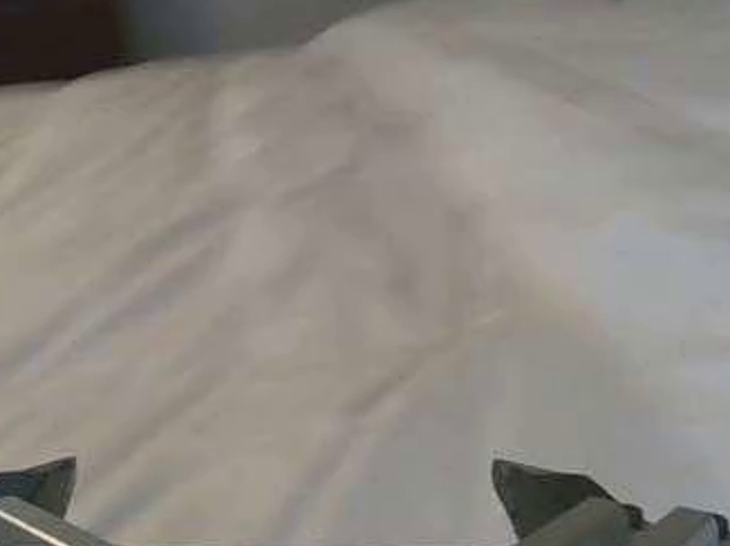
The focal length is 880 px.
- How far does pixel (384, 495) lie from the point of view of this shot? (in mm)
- That's 456 mm.
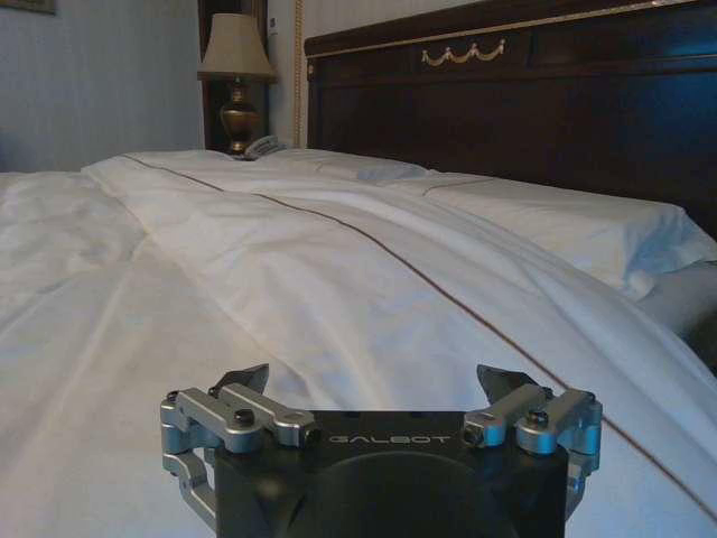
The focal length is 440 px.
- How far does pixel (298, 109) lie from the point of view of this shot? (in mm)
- That's 2375 mm.
